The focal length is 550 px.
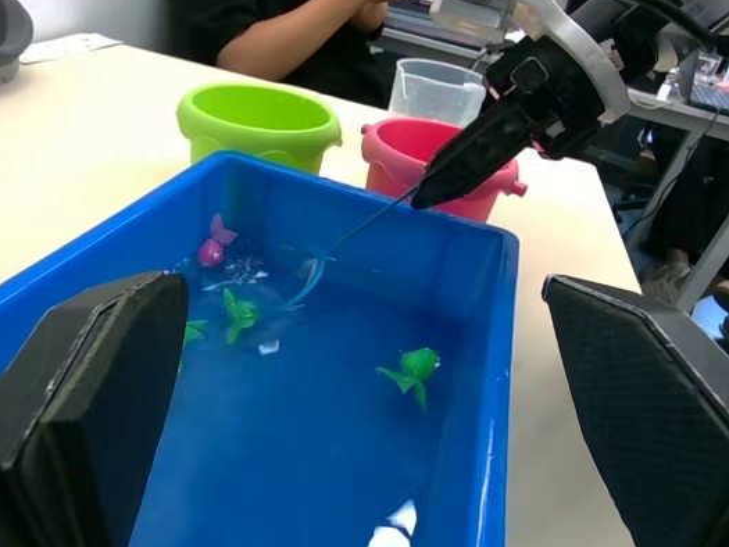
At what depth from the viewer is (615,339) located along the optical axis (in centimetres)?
7.4

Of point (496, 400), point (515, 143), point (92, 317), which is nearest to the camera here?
point (92, 317)

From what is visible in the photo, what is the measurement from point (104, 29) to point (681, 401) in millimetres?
927

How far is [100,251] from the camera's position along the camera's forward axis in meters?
0.219

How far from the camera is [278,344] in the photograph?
268 mm

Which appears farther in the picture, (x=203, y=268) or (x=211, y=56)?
(x=211, y=56)

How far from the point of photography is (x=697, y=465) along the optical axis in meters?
0.060

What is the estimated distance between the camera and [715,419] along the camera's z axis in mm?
58

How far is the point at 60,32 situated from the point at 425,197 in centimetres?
68.6

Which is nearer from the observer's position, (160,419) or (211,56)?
(160,419)

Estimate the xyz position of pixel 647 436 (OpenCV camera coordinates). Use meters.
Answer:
(0.035, 0.020, 0.068)

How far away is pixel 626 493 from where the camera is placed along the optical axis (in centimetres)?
7.3

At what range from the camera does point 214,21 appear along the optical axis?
0.830 m

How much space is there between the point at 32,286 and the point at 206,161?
5.28 inches

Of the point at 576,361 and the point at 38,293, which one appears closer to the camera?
the point at 576,361

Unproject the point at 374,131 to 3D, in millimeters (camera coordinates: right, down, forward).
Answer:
(6, -96, 367)

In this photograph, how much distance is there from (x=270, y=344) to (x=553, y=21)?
191 millimetres

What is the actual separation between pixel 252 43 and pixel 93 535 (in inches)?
34.23

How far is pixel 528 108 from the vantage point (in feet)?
0.771

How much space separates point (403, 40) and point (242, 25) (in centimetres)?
48.7

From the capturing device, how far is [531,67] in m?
0.228

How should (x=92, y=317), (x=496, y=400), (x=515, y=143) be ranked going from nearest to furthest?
(x=92, y=317) → (x=496, y=400) → (x=515, y=143)

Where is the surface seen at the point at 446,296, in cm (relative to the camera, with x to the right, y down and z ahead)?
(4.4, 1.2, 29.9)
